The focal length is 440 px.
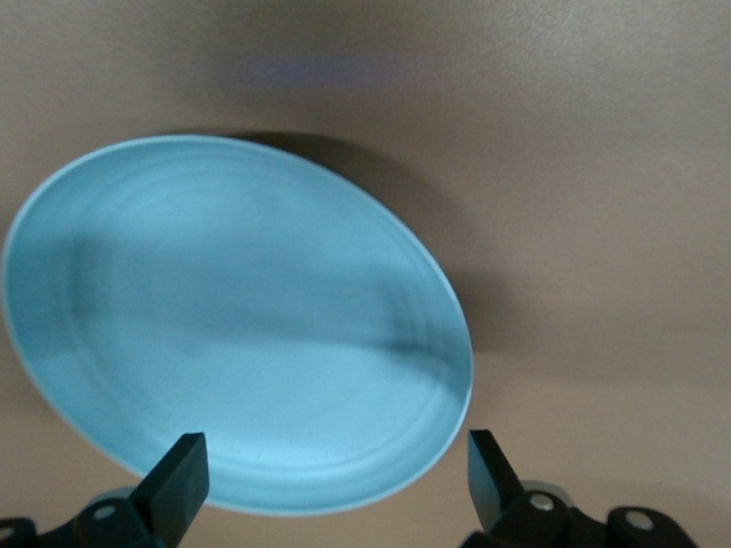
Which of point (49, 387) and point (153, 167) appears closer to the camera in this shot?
point (153, 167)

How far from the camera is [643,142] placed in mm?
143

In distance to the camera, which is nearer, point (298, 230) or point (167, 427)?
point (298, 230)

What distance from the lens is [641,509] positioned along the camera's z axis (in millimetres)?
96

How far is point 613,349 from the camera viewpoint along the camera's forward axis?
186 mm

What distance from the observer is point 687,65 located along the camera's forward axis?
0.131 m

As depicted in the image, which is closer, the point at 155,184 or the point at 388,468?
the point at 155,184

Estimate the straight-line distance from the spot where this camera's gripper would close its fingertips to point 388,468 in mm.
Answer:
68

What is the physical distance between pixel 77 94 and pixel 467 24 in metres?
0.137

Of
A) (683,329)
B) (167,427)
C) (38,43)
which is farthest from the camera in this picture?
(167,427)

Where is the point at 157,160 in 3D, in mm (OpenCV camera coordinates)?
(-76, -42, 158)

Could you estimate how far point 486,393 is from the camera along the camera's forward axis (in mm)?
208

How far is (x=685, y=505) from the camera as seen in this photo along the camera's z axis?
227 millimetres

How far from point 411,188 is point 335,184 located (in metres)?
0.029

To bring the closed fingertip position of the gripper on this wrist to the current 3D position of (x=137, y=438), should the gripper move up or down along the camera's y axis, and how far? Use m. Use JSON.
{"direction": "down", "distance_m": 0.027}

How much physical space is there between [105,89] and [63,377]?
5.52 inches

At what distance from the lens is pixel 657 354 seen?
184 mm

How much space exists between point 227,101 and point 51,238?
95 mm

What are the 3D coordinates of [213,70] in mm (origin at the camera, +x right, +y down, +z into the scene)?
(-52, -69, 148)

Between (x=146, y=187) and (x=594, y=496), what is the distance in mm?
263

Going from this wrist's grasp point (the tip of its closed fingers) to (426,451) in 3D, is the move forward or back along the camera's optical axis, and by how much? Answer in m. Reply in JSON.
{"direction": "forward", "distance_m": 0.039}

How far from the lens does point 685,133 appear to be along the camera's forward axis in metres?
0.140

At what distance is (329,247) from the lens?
0.175 meters

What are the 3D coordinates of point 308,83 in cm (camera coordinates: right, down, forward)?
(-2.0, -6.5, 14.8)

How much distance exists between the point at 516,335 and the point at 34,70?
20.9 cm

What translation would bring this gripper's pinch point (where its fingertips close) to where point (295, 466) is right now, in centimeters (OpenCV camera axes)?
(-2.8, 4.2, 7.2)

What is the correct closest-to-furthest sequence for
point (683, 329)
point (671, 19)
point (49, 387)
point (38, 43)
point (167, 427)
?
point (671, 19), point (38, 43), point (683, 329), point (49, 387), point (167, 427)
